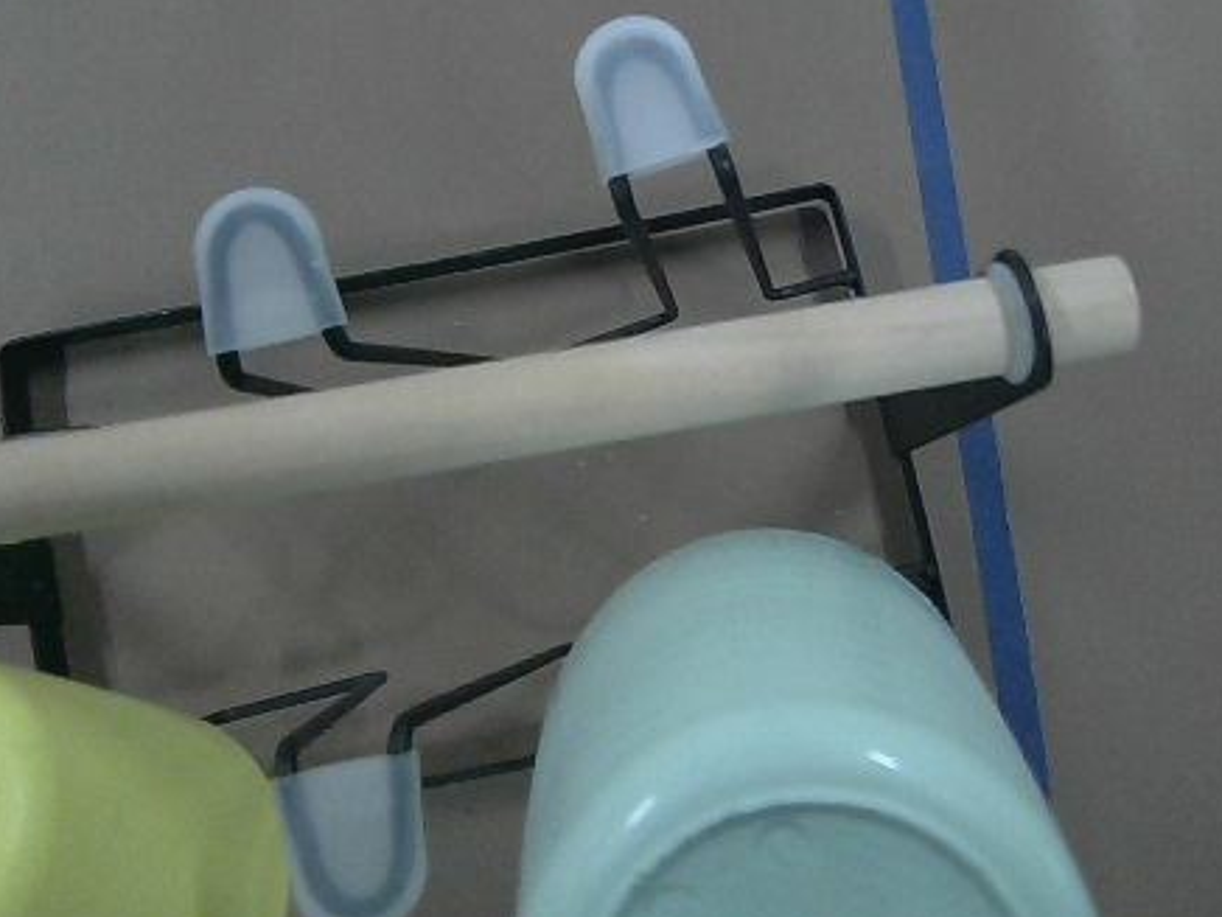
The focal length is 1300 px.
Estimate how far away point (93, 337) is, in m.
0.36
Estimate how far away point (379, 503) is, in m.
0.35
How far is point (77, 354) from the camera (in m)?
0.36
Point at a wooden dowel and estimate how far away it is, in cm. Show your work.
Location: (452, 410)
Edges: (398, 376), (414, 476)
Apparent span = sqrt((414 - 398)^2 + (476 - 376)^2) = 101 px
Actual span ≈ 1.3 cm
Distance from the camera = focal length * actual span / apparent span = 1300 * 1.3 / 101 = 16.7 cm
